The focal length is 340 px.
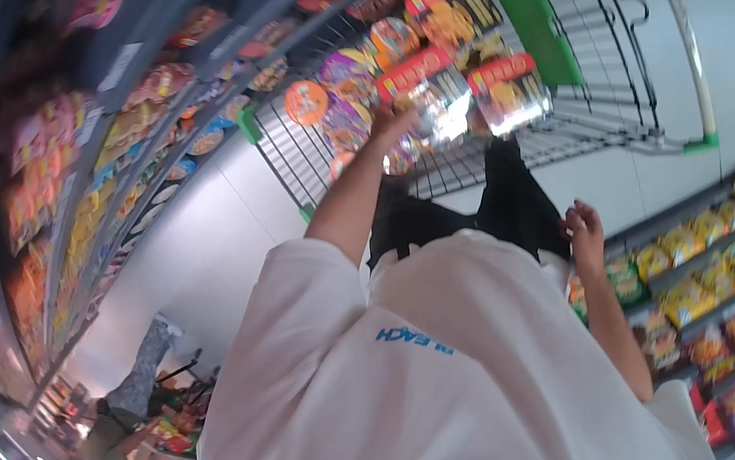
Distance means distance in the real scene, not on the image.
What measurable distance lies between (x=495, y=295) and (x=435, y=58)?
0.528 metres

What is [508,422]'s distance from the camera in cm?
19.1

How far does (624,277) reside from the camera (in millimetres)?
1141

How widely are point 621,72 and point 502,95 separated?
11.70 inches

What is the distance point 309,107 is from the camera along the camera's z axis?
0.780m

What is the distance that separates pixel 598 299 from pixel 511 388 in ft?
1.104

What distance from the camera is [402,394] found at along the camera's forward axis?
0.715 feet

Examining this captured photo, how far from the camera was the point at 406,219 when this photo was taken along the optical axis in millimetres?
1208

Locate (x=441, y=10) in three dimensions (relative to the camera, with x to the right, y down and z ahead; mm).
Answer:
(140, -476, 595)

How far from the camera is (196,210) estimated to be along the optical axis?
161.2 centimetres

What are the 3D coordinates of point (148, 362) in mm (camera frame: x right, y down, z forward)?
(-1462, 809, 1709)

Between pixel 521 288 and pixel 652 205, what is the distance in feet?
4.613

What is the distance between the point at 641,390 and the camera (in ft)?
1.042

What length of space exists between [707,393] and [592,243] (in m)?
0.848

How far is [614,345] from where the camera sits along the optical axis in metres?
0.380

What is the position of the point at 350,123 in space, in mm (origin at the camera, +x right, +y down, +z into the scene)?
(-48, -261, 796)

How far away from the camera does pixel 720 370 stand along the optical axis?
1.816ft

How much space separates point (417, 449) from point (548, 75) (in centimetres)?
74.1
